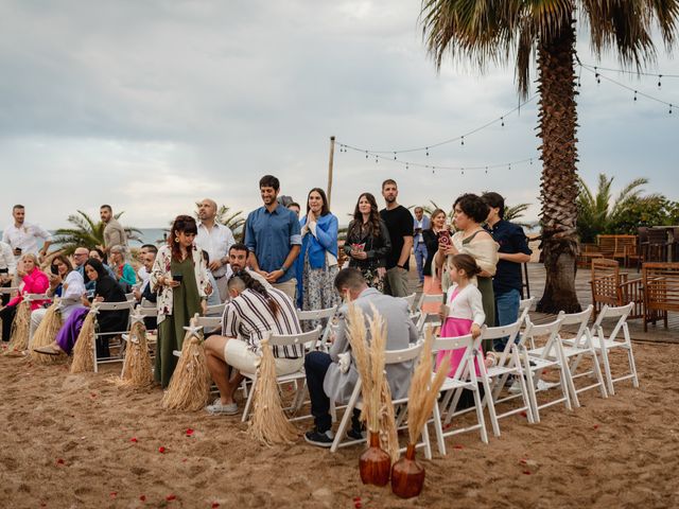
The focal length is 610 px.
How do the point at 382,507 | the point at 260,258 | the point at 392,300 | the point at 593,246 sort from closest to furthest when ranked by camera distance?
the point at 382,507 → the point at 392,300 → the point at 260,258 → the point at 593,246

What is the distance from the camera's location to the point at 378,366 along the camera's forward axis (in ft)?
11.2

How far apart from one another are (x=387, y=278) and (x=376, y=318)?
3.58 metres

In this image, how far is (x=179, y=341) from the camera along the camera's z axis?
5.70 metres

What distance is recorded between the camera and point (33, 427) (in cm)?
478

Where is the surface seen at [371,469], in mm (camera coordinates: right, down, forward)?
(182, 1205, 3443)

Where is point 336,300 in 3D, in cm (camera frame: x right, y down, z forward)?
(-3, 50, 667)

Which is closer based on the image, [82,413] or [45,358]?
[82,413]

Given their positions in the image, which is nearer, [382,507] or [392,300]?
[382,507]

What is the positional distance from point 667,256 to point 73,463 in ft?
51.7

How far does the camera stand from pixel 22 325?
26.6 ft

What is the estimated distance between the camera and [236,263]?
219 inches

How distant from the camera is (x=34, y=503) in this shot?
3.42 m

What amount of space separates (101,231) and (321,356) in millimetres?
19079

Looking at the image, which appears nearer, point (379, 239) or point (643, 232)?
point (379, 239)

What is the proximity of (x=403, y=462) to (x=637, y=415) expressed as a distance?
249 cm

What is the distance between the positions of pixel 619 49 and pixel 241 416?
8627 millimetres

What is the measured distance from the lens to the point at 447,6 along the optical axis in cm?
949

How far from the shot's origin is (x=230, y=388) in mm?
5074

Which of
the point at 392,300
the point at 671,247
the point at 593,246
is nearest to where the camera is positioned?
the point at 392,300

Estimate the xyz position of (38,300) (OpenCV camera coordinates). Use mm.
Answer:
(-4134, 634, 8438)

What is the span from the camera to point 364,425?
14.2ft

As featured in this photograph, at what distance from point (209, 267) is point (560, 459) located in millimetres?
4016
